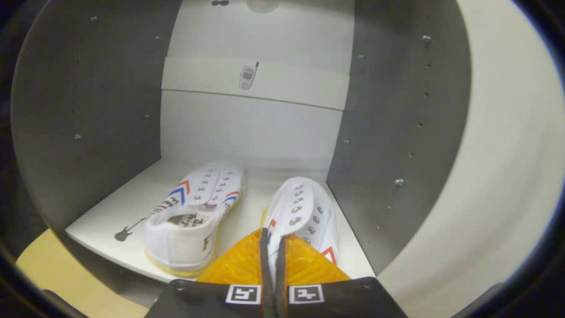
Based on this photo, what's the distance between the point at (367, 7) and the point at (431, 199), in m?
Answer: Close to 0.332 metres.
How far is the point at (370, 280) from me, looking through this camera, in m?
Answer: The point at (370, 280) sits about 0.070 metres away.
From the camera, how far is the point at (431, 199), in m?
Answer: Approximately 0.118 metres.
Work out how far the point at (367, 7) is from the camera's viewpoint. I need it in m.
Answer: Roughly 0.223 metres.
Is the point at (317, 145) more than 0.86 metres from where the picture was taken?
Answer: no
